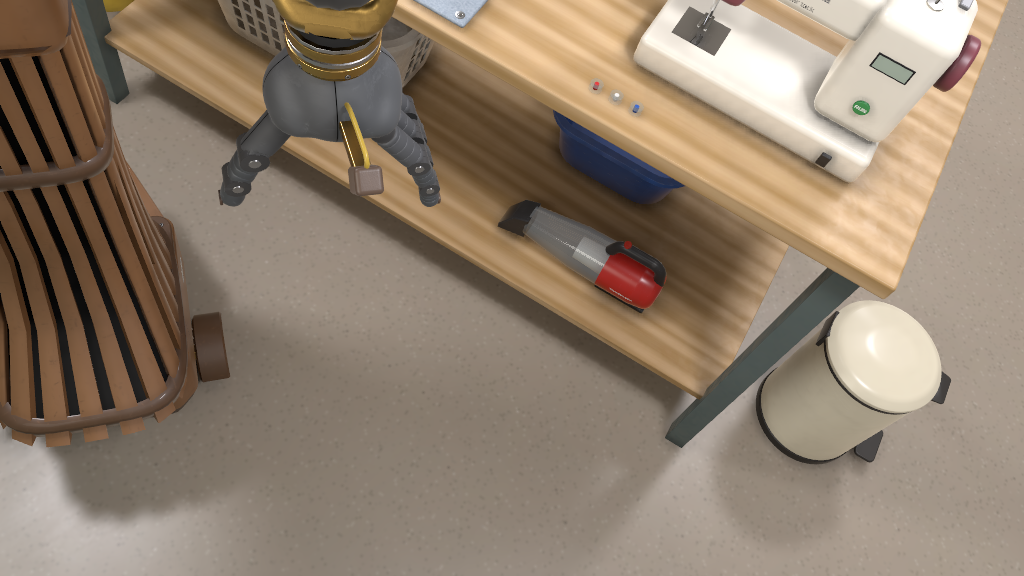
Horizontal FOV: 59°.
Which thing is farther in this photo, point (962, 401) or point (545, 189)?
point (962, 401)

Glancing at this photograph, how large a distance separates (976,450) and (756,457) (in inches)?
22.89

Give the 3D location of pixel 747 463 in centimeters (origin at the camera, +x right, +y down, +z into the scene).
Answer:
(54.2, 40.4, 206.9)

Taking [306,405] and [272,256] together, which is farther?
[272,256]

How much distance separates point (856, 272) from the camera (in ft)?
4.290

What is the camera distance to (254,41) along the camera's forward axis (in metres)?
2.086

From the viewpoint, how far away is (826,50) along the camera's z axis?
1.504 metres

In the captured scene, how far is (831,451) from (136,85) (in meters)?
1.889

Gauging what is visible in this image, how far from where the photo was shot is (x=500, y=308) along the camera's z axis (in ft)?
7.025

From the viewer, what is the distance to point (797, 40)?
1.414 metres

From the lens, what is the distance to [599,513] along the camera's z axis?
1.950 meters

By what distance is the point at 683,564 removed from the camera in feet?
6.334

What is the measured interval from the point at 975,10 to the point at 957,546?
1356 millimetres

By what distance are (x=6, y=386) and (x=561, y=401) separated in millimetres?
1112

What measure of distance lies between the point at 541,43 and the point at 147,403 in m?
0.937

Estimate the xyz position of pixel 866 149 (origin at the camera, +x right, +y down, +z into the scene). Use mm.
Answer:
(525, -205, 1331)

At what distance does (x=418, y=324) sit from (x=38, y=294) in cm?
82.5

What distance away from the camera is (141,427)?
5.288ft

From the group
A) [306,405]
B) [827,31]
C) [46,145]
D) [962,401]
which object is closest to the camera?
[46,145]

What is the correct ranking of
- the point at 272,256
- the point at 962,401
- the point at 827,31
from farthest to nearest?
the point at 962,401 > the point at 272,256 > the point at 827,31

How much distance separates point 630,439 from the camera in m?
2.044

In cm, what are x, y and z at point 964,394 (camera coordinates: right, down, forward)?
(114.2, 26.9, 226.7)

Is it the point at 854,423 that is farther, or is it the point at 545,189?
the point at 545,189
